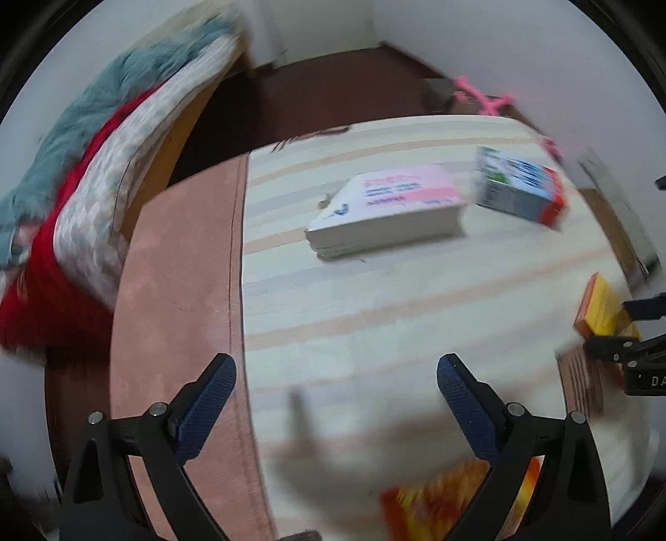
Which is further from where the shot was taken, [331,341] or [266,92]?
[266,92]

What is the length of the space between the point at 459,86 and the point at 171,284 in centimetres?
110.1

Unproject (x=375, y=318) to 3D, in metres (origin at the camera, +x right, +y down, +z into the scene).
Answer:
(0.027, 0.025, 0.172)

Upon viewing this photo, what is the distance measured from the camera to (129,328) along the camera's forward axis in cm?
20.6

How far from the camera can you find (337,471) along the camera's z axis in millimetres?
134

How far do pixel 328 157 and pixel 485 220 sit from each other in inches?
6.67

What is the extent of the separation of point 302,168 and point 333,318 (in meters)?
0.16

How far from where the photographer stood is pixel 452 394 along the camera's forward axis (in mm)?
90

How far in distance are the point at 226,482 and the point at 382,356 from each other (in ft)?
0.51

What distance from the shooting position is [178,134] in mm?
580

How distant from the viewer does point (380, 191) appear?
0.566ft

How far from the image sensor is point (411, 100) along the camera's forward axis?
1.03m

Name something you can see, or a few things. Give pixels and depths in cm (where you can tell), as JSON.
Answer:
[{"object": "cream striped cloth", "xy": [375, 300], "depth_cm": 17.8}, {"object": "teal blanket", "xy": [63, 175]}, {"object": "small brown rectangular wrapper", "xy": [581, 383]}, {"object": "pink top panel", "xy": [391, 210], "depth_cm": 16.6}]

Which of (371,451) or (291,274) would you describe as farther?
(291,274)

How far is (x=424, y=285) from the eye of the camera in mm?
176

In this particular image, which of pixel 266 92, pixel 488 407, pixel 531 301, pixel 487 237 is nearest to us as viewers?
pixel 488 407

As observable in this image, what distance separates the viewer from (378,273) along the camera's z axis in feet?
0.61

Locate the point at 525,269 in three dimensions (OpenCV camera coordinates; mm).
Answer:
(154, -10, 165)
